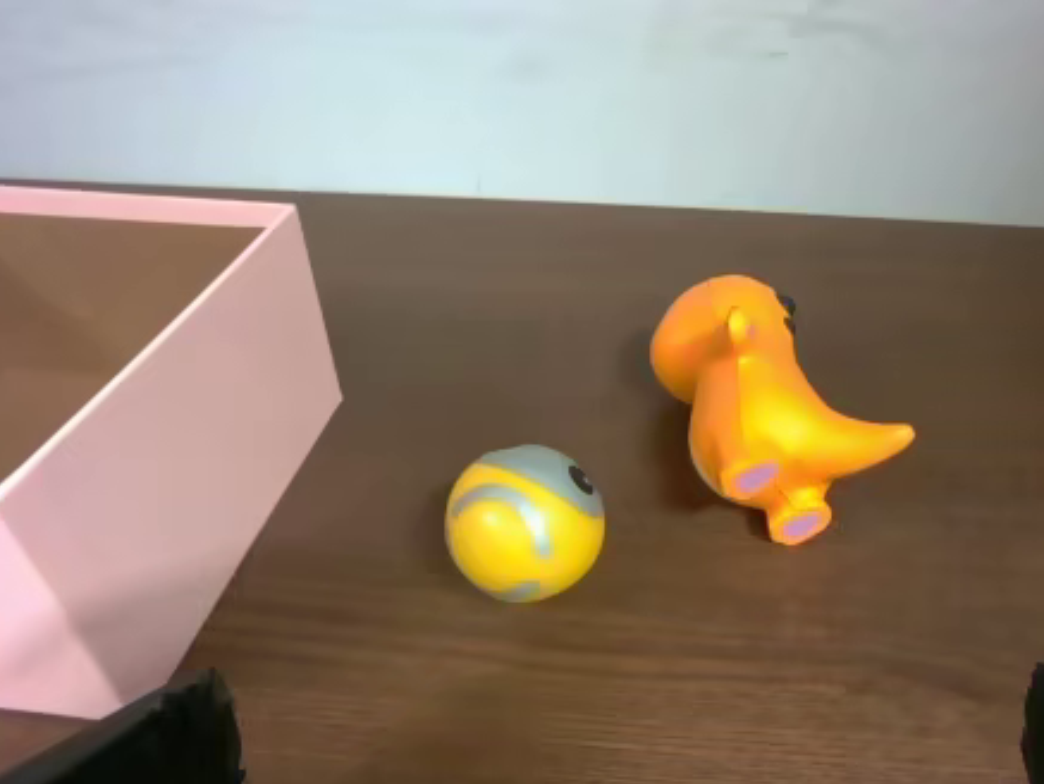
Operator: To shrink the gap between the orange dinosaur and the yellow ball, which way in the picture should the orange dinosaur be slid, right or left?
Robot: left
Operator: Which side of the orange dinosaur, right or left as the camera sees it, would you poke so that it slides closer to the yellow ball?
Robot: right
